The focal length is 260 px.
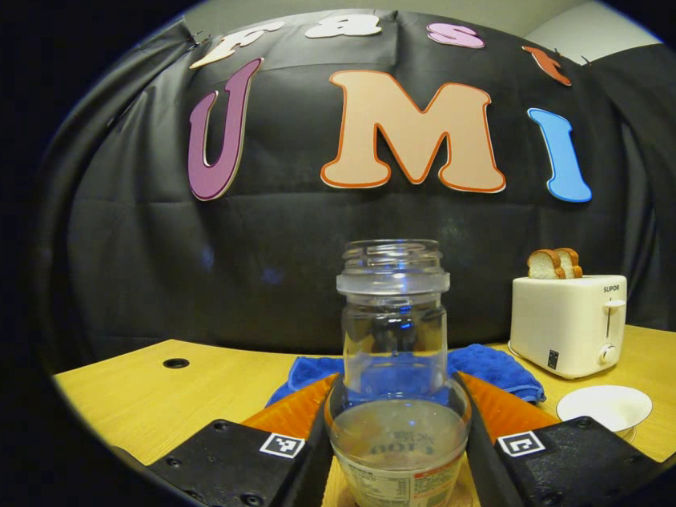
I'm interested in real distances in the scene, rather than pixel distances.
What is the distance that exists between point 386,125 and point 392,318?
44.8 cm

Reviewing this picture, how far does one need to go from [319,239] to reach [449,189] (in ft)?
0.826

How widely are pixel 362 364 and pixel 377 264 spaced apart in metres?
0.042

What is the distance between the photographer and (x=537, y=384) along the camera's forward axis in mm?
179

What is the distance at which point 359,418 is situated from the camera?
0.078 metres

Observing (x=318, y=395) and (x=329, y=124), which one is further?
(x=329, y=124)

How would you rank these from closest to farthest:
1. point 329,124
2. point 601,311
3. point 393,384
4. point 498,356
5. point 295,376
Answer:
point 393,384, point 601,311, point 498,356, point 295,376, point 329,124

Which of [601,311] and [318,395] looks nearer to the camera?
[318,395]

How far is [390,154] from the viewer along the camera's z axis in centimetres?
41.9

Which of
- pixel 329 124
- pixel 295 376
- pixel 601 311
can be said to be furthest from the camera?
pixel 329 124

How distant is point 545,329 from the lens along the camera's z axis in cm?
25.4

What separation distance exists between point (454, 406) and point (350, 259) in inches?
3.07

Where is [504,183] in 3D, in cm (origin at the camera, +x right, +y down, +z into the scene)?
(31.0, -16.1, 39.7)

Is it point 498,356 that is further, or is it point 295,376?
point 295,376

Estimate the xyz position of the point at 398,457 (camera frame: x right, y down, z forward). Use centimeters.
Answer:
(1.5, 8.3, 6.2)

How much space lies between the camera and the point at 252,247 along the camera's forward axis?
0.470m

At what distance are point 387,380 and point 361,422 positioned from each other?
0.022m

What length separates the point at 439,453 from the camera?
6.1 cm

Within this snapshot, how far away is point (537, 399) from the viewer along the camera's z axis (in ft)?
0.524

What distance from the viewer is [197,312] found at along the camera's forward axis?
0.496 metres

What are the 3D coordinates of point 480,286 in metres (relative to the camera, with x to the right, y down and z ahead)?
(0.255, 0.067, 0.408)

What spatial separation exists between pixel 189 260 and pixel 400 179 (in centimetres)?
46.8

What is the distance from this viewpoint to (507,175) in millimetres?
395
